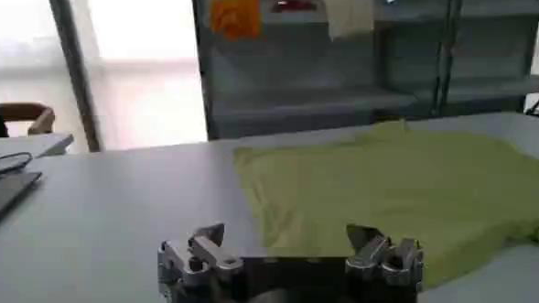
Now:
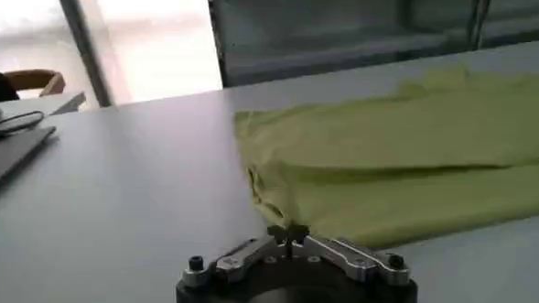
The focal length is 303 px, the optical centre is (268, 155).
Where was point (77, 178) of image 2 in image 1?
[59, 224]
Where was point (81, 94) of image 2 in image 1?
[70, 137]
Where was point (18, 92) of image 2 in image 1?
[6, 124]
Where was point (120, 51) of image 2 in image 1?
[113, 90]
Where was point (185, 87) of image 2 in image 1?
[173, 127]
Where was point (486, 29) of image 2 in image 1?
[448, 94]
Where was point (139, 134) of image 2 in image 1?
[122, 182]
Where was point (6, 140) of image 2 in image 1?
out of view
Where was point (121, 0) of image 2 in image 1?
[119, 44]
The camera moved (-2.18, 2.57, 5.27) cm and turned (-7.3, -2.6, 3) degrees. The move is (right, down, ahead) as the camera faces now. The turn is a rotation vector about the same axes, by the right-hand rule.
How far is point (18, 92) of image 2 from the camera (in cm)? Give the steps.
Match in image 1: (6, 124)
Lens distortion: small
Without the rotation = (6, 124) rotated by (7.3, 2.6, -3) degrees = (23, 99)
Disparity in y = 99 − 92 = 7 px, too small to triangulate
Depth by eye ≈ 150.3 cm
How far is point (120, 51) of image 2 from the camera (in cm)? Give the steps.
Match in image 1: (113, 90)
Lens distortion: small
Without the rotation = (113, 90) rotated by (7.3, 2.6, -3) degrees = (121, 58)
Disparity in y = 58 − 51 = 7 px, too small to triangulate
Depth by eye ≈ 161.4 cm
